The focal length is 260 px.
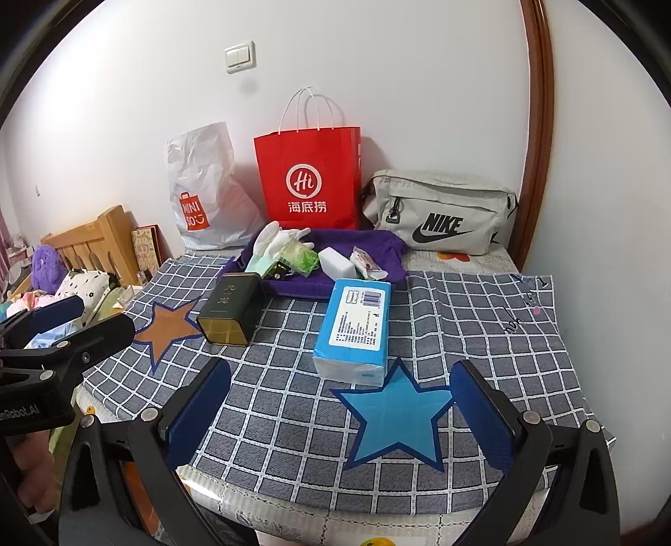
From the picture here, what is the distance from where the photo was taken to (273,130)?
586 mm

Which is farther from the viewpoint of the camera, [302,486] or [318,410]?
[318,410]

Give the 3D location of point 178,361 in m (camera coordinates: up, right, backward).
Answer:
(-0.124, -0.267, -0.352)

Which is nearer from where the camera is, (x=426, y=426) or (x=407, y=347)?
(x=426, y=426)

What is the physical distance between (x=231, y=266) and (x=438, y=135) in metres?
0.586

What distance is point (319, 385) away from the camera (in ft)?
1.078

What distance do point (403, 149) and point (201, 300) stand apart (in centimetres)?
59.4

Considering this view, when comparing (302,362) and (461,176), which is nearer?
(302,362)

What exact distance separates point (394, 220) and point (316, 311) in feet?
0.922

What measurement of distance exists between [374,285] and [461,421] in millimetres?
237

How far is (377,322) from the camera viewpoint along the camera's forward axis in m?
0.340

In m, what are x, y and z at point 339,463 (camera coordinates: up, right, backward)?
(-0.200, -0.002, -0.243)

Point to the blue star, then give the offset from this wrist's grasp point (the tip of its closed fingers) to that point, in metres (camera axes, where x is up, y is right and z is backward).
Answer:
(396, 414), offset (-0.122, 0.068, -0.158)

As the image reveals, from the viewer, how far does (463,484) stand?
20.1 centimetres

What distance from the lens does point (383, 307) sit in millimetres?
362

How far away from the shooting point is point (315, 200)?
0.576 metres

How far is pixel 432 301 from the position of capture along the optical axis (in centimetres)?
43.4

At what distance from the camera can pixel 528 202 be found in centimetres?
56.7
